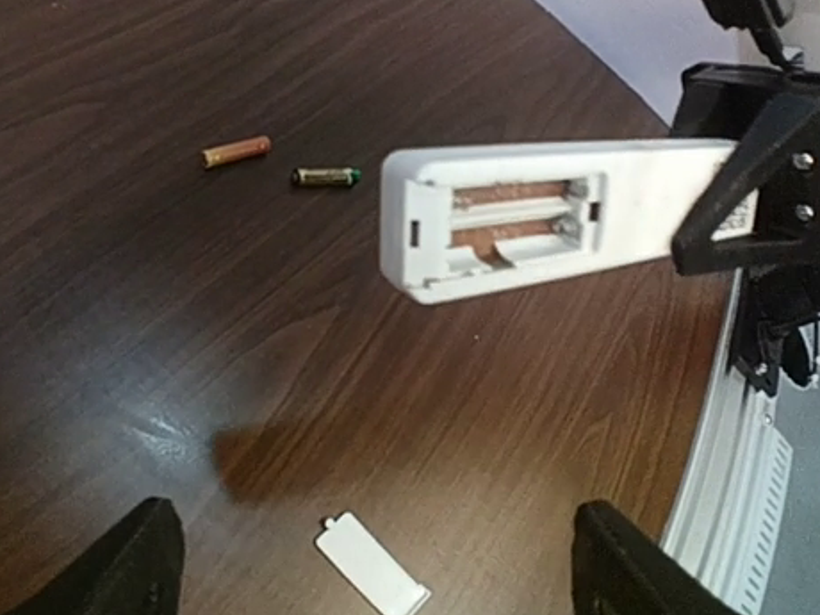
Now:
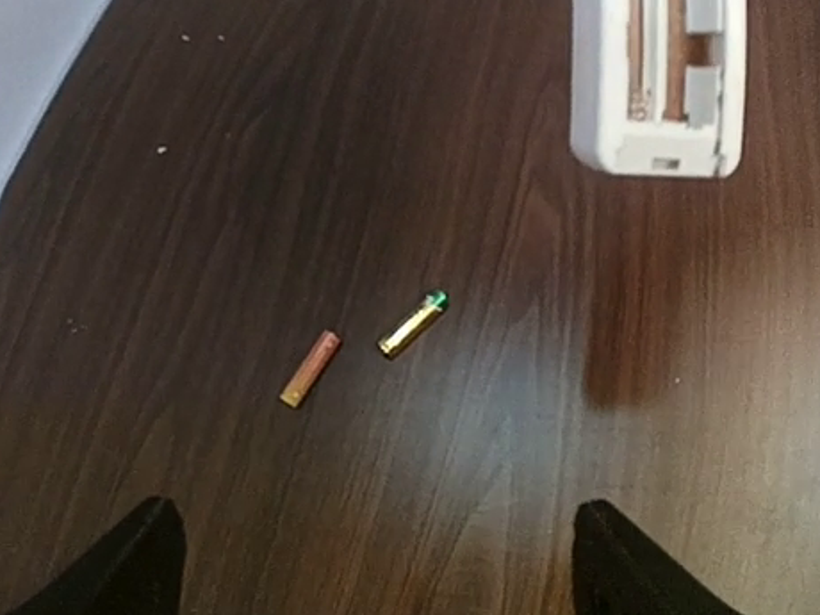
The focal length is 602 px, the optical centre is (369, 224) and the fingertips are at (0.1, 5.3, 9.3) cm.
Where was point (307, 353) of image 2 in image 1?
[243, 140]
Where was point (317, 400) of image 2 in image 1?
[223, 176]
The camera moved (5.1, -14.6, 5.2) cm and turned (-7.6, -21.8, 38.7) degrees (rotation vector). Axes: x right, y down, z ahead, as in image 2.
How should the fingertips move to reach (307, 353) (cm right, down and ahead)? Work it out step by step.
In image 1: (243, 140)
Lens distortion: small
Without the rotation = (243, 140) rotated by (7.6, 21.8, -38.7) degrees = (406, 88)
Disparity in y = 88 − 353 = -265 px
Pixels from centre = 88 − 224 = -136 px
Depth = (focal length × move down − pixels from centre × move ahead) / disparity = (602 × (-14.6) − (-136) × 5.2) / (-265) = (-8789.2 − (-707.2)) / (-265) = -8082 / (-265) = 30.5 cm
Right of the camera ≈ -3.2 cm
Down from the camera ≈ 6.7 cm
Offset = (right, down, depth) − fingertips = (-3.2, 6.7, 30.5) − (0.1, 5.3, 9.3) = (-3.3, 1.4, 21.2) cm
Would closing now pinch that exact spot? no
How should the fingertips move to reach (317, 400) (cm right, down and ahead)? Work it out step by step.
In image 1: (223, 176)
Lens distortion: small
Without the rotation = (223, 176) rotated by (7.6, 21.8, -38.7) degrees = (414, 128)
Disparity in y = 128 − 400 = -272 px
Pixels from centre = 128 − 224 = -96 px
Depth = (focal length × move down − pixels from centre × move ahead) / disparity = (602 × (-14.6) − (-96) × 5.2) / (-272) = (-8789.2 − (-499.2)) / (-272) = -8290 / (-272) = 30.5 cm
Right of the camera ≈ -2.8 cm
Down from the camera ≈ 9.2 cm
Offset = (right, down, depth) − fingertips = (-2.8, 9.2, 30.5) − (0.1, 5.3, 9.3) = (-2.9, 3.9, 21.2) cm
Would closing now pinch that exact spot? no
